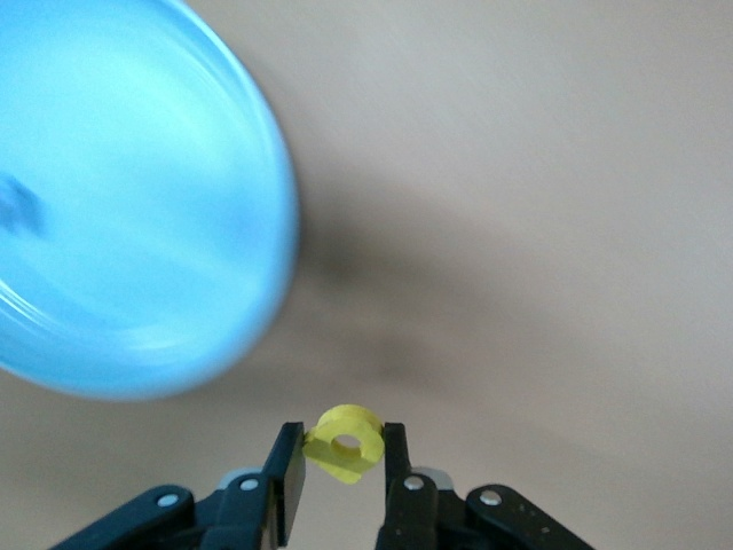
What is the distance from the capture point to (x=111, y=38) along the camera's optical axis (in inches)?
7.70

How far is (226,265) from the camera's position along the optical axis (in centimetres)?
22.5

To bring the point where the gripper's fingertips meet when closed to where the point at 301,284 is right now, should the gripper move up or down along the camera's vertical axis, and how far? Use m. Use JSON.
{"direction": "up", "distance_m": 0.060}

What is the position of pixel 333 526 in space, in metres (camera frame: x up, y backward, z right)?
(-0.159, -0.284, -0.023)

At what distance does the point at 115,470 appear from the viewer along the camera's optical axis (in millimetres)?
274

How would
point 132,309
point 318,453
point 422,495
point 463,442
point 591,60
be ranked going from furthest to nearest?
point 463,442
point 132,309
point 591,60
point 318,453
point 422,495

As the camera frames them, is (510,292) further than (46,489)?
No

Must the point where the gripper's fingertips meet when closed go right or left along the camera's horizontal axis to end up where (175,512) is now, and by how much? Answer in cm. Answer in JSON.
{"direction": "left", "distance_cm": 3.6}

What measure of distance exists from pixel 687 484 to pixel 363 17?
0.321m

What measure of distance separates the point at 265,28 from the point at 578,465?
0.965 ft

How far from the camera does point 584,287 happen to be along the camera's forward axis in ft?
0.768

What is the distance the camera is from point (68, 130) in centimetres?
20.9

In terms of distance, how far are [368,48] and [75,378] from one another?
0.220 m

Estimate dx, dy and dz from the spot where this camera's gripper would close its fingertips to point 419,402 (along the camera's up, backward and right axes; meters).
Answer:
(-0.008, -0.091, 0.039)

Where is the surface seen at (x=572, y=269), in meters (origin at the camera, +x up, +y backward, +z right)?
(0.005, -0.231, 0.106)

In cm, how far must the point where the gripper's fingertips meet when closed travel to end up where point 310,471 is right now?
12.2

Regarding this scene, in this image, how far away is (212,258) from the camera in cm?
22.5

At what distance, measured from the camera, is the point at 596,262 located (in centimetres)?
23.0

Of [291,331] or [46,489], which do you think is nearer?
[291,331]

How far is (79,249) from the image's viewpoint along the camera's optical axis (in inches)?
8.91

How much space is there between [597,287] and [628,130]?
7.9 centimetres

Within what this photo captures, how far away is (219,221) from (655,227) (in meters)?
0.220

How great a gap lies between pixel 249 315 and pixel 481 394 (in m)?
0.137

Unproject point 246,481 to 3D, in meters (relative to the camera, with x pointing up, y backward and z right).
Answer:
(-0.054, -0.117, -0.033)

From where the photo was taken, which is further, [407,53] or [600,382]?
[600,382]

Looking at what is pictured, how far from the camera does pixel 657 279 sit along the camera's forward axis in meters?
0.232

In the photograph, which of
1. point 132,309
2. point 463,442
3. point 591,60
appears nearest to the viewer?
point 591,60
